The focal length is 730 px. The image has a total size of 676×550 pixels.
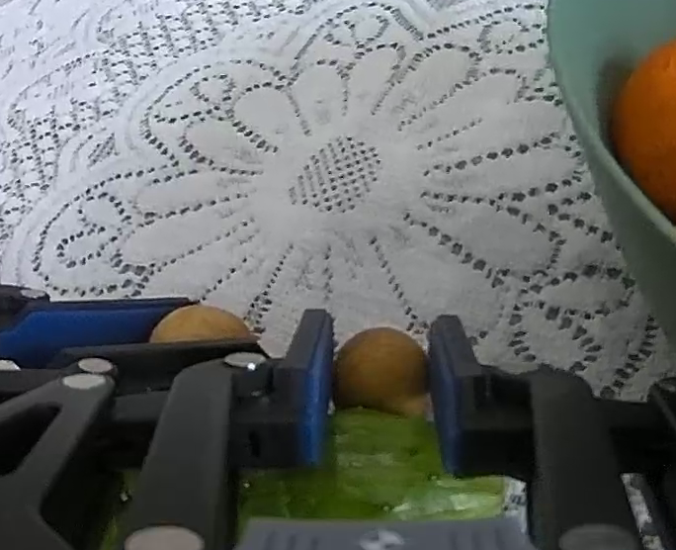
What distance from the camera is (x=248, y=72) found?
305 mm

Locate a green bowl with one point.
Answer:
(593, 125)

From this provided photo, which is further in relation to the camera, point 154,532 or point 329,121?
point 329,121

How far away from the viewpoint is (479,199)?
220mm

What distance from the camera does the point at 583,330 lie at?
181mm

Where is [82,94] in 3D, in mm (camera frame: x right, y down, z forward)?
(-124, -83, 335)

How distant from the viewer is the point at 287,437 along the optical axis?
96 mm

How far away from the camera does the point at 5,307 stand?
6.99 inches

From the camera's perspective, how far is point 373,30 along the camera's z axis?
0.30m

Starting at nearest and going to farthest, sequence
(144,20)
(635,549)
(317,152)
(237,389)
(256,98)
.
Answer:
1. (635,549)
2. (237,389)
3. (317,152)
4. (256,98)
5. (144,20)

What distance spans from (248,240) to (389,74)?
3.41 inches

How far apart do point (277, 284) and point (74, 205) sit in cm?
10.6

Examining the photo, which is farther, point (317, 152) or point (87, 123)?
point (87, 123)

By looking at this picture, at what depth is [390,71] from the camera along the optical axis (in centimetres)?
27.2

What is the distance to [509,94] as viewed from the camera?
24.8 centimetres

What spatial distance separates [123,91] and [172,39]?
41mm

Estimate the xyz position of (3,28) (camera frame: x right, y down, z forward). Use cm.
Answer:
(-22.1, -15.3, 43.0)

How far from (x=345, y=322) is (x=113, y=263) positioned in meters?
0.09
